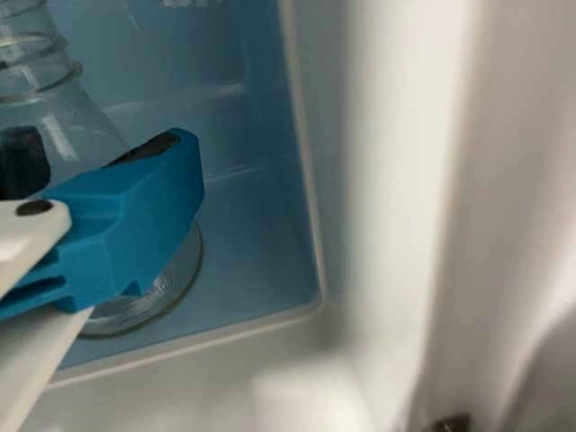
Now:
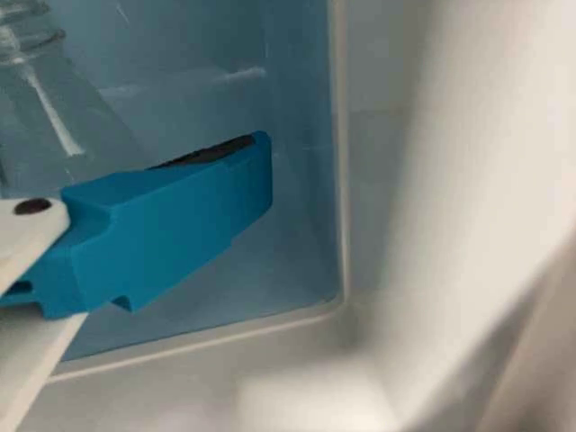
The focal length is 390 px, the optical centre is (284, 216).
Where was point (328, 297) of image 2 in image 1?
[311, 298]
